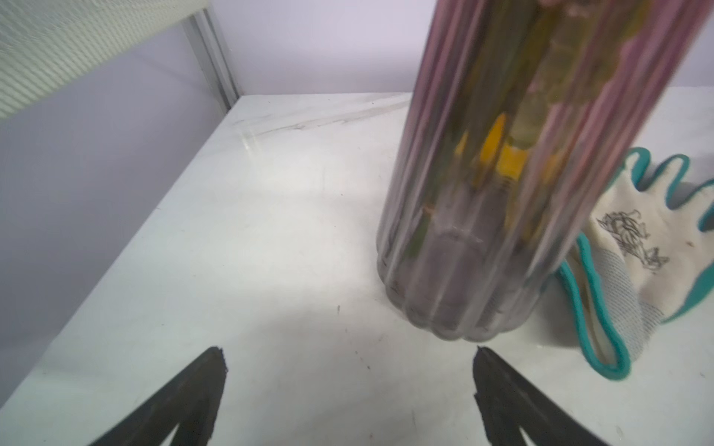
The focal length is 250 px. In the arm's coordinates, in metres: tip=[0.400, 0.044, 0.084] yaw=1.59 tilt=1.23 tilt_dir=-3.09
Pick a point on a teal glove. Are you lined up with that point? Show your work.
Teal glove: pixel (636, 273)
Where the gripper would land, going straight down: (361, 399)
Error right in the picture ≈ 0.181 m
Error up in the picture ≈ 0.060 m
Picture right, in the arm's axes = (cos(yaw), sin(yaw)) = (cos(1.59), sin(1.59)) = (-0.019, 1.000)
Picture up, in the arm's axes = (-sin(yaw), cos(yaw)) = (-1.000, -0.019)
Move = error right * picture right + error up * picture up = 0.181 * (-0.019, 1.000) + 0.060 * (-1.000, -0.019) = (-0.063, 0.180) m
New position = tip + move = (0.400, 0.044) + (-0.063, 0.180) = (0.337, 0.224) m
Length of the move = sqrt((-0.063)^2 + 0.180^2) = 0.191 m
Lined up (within 0.02 m)? 0.191 >= 0.02, so no
